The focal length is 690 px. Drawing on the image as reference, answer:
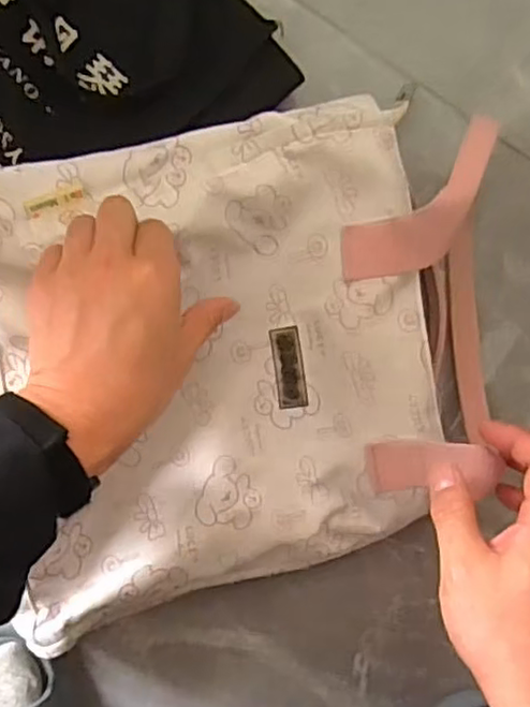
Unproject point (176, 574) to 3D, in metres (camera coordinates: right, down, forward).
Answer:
(-0.060, 0.151, 0.459)

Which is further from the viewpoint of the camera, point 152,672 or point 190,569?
point 152,672

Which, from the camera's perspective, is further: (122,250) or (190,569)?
(190,569)

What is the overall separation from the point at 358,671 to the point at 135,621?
0.596 ft

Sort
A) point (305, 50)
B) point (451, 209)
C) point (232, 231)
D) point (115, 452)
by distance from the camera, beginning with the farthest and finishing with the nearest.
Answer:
point (305, 50) > point (232, 231) > point (451, 209) > point (115, 452)

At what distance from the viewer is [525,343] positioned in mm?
553

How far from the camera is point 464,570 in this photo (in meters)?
0.38

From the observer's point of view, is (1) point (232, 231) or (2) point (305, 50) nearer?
(1) point (232, 231)

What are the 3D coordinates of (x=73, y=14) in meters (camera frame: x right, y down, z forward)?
(-0.139, -0.242, 0.516)

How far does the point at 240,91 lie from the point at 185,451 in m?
0.26

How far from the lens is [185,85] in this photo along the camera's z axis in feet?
1.70

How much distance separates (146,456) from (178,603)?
0.419 feet

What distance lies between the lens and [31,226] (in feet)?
1.41

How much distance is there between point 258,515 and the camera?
0.47 metres

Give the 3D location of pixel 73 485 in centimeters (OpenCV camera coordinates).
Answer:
(-10.0, 6.9, 34.9)

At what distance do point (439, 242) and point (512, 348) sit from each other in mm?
147

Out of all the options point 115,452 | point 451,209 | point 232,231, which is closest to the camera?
point 115,452

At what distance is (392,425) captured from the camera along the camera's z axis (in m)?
0.47

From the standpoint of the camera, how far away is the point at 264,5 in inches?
21.30

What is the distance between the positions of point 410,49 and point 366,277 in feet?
0.64

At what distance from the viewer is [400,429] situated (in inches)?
18.41

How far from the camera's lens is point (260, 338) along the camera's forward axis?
1.668 ft

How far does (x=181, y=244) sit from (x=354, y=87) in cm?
19.0
